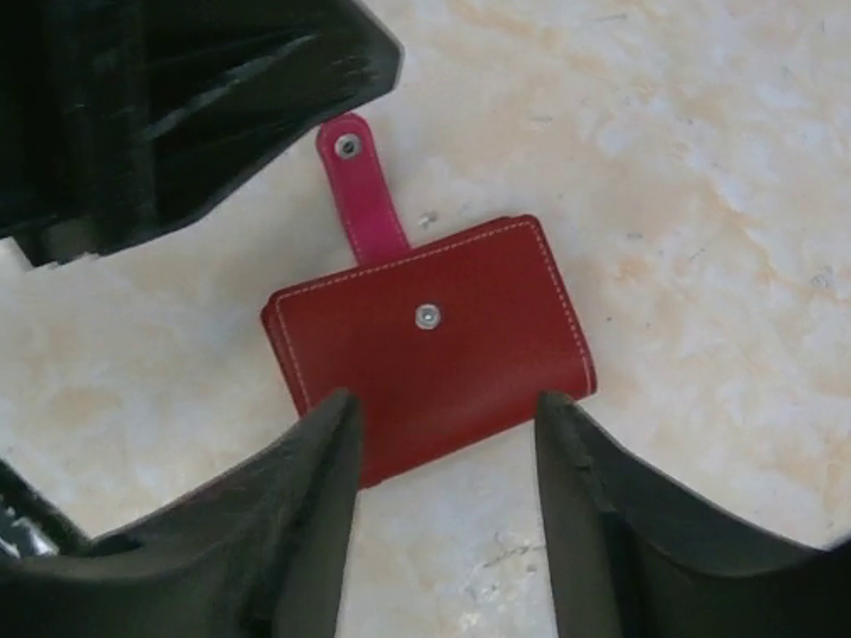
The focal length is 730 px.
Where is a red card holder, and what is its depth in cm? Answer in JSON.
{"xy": [429, 341], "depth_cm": 26.0}
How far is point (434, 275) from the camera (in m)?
0.265
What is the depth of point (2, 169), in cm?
10.7
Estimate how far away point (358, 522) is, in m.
0.266
